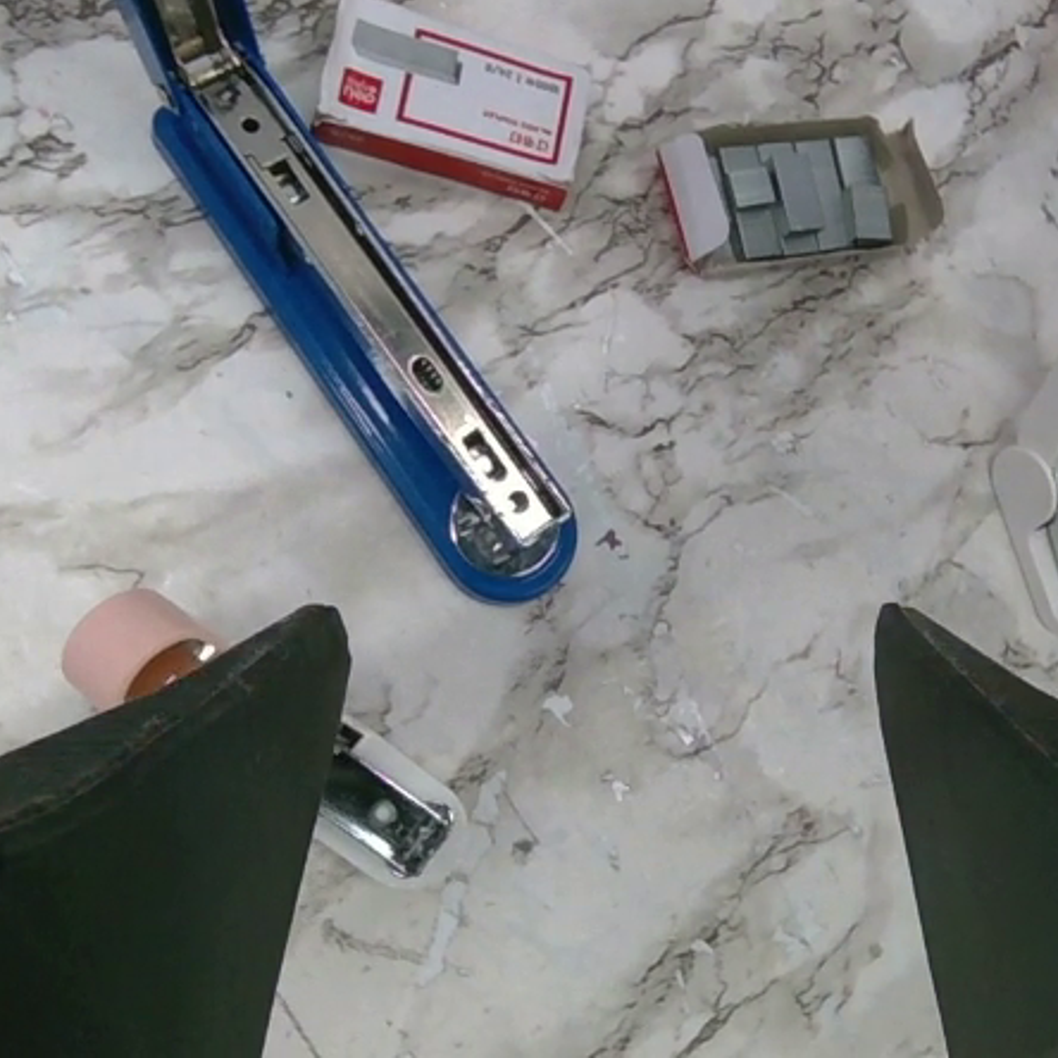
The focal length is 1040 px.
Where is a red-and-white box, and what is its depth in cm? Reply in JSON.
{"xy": [482, 129], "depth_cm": 27.0}
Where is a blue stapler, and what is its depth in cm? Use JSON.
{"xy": [475, 487], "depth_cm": 24.4}
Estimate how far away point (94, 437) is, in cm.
24.5
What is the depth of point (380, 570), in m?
0.26
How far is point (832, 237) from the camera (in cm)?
31.3
